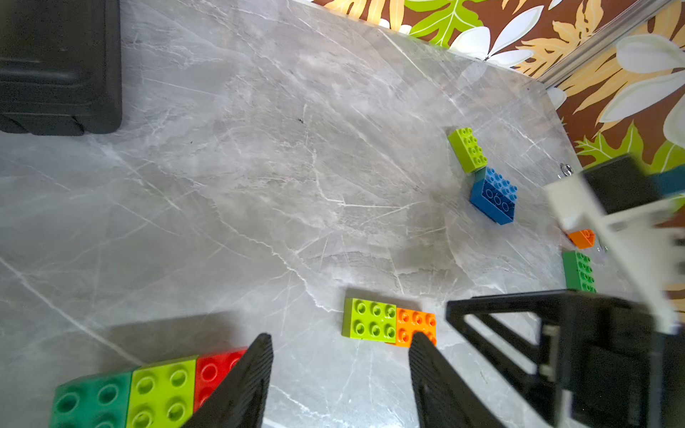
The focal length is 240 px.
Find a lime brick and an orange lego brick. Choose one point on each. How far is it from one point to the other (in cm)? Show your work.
Lime brick: at (369, 318), depth ~ 22.3 cm
Orange lego brick: at (412, 320), depth ~ 23.9 cm
Offset across the image ~ 4.5 cm
Depth offset = 23.9 - 22.3 = 1.6 cm
Total distance = sqrt(offset across the image**2 + depth offset**2) = sqrt(4.5**2 + 1.6**2) = 4.8 cm
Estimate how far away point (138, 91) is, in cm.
22.6
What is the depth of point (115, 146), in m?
0.205
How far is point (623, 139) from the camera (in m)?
0.529
